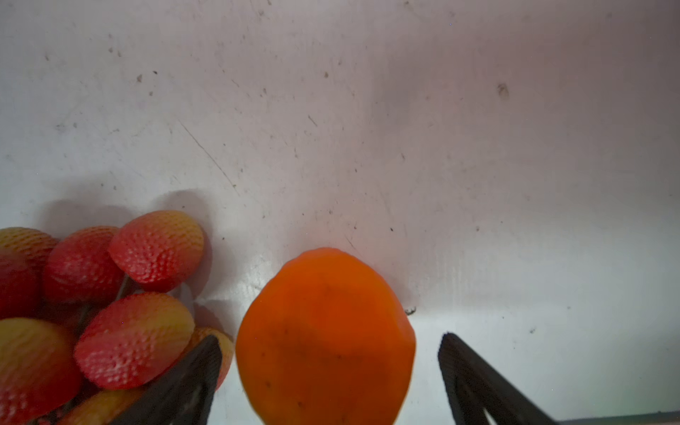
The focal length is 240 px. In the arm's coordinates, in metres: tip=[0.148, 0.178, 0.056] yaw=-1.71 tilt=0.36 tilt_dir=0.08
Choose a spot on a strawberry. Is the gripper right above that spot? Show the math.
Strawberry: pixel (157, 245)
Spot straight below the gripper: (332, 293)
Gap right in the image: about -0.082 m
Gap up in the image: about 0.032 m
Image right, in the arm's axes = (cos(yaw), sin(yaw)) = (cos(-1.71), sin(-1.71)) = (-0.139, -0.990)
Image up, in the arm's axes = (-sin(yaw), cos(yaw)) = (0.990, -0.139)
Move = gap right * image right + gap up * image up = -0.082 * (-0.139, -0.990) + 0.032 * (0.990, -0.139) = (0.043, 0.077) m
Target = tip + move = (0.148, 0.178) + (0.043, 0.077) = (0.191, 0.255) m
Distance to move = sqrt(0.043^2 + 0.077^2) = 0.088 m
Lined up (within 0.02 m)? 0.088 >= 0.02, so no
